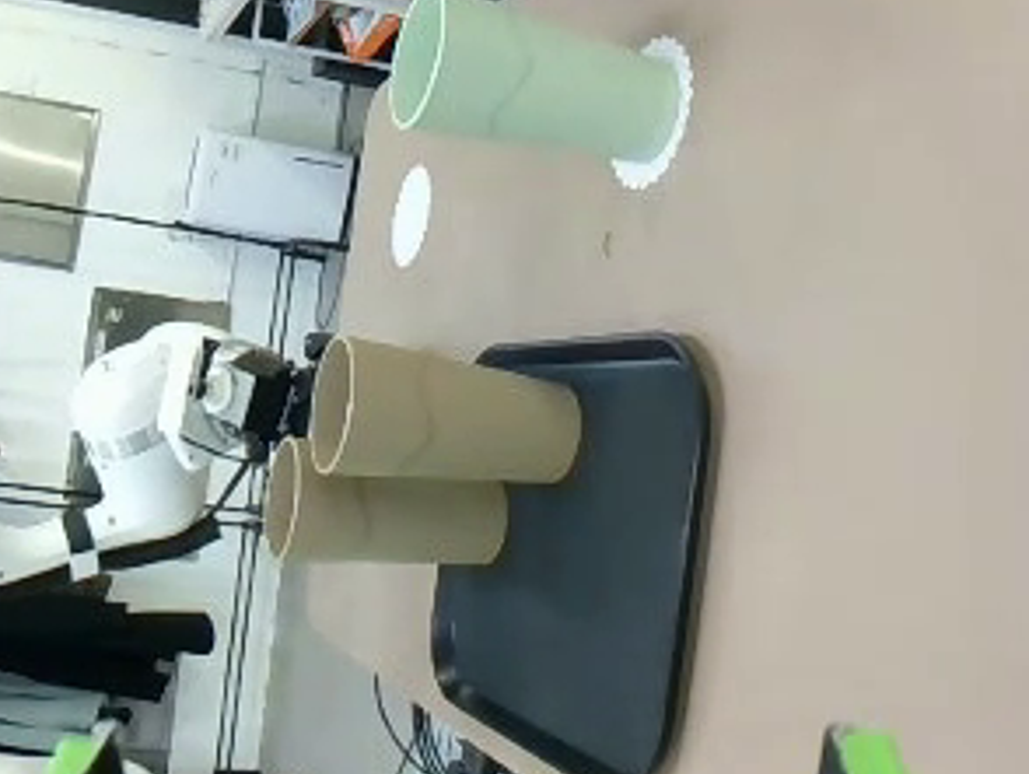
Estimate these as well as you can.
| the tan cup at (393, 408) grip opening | 7.3cm. |
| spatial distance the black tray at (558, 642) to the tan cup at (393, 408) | 18.7cm. |
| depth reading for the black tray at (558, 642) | 78.6cm. |
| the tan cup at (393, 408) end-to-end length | 16.8cm. |
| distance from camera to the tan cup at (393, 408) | 74.0cm. |
